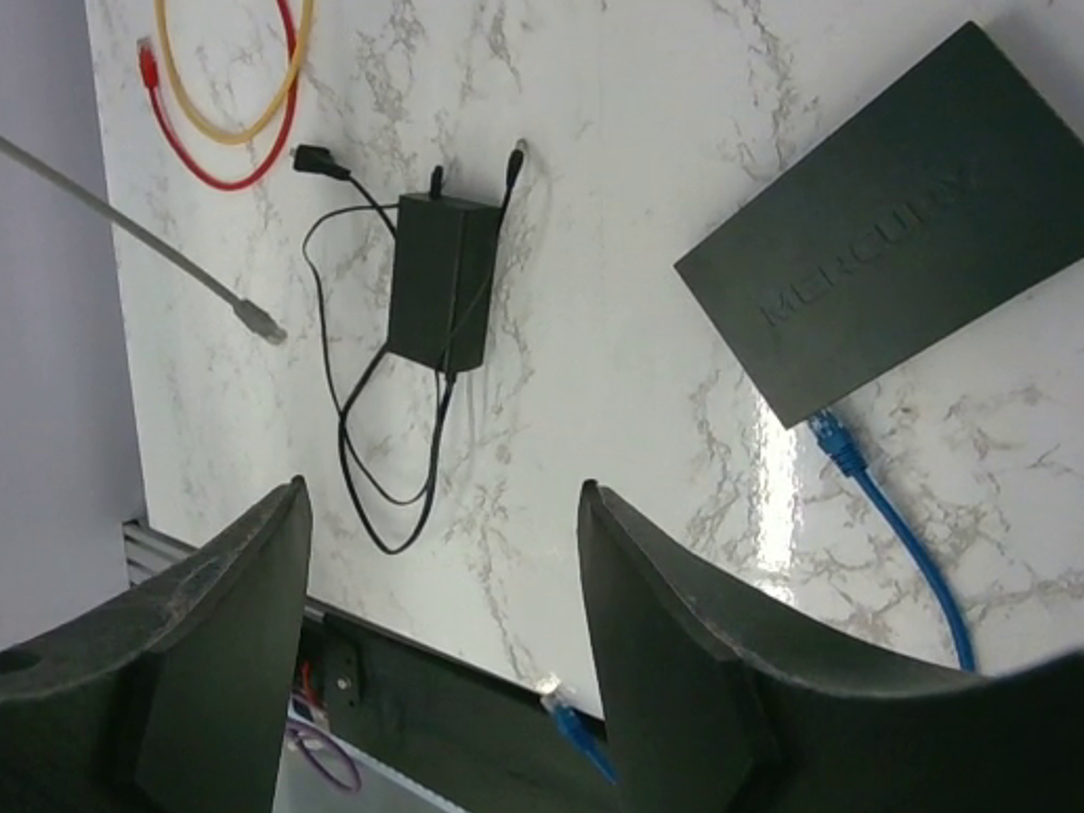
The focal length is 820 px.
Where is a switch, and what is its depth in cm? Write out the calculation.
Position in the image: (908, 221)
Endpoints: (819, 143), (968, 325)
Span in pixels = sqrt((968 - 819)**2 + (325 - 143)**2) = 235 px
Physical span ~ 10.0 cm
Depth = focal length * physical span / span in pixels = 820 * 10.0 / 235 = 34.9 cm
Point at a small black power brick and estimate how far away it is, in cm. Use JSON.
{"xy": [444, 282], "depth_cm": 50.9}
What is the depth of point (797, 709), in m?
0.056
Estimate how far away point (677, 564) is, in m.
0.103
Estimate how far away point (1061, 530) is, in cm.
34.7
